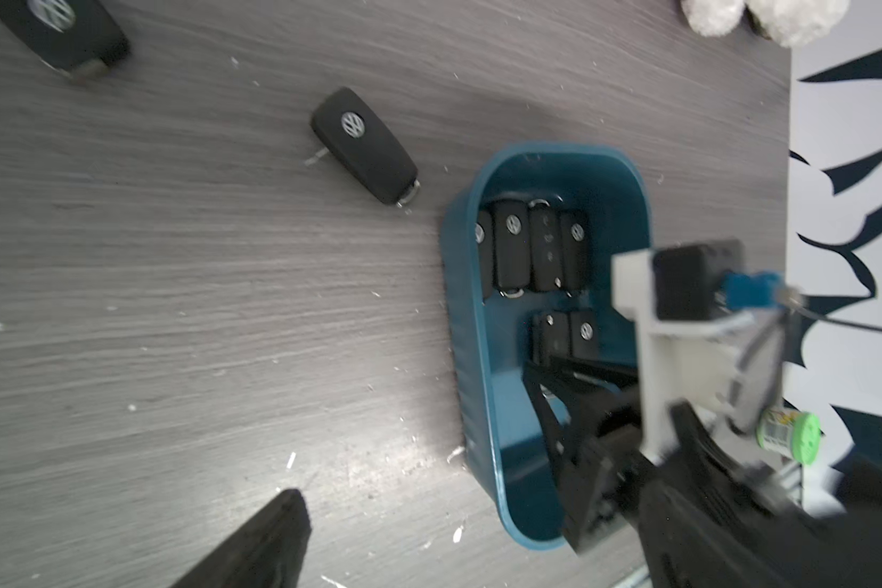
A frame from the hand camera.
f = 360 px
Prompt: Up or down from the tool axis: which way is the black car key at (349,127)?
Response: up

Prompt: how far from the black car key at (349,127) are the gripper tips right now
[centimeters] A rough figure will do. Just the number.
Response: 20

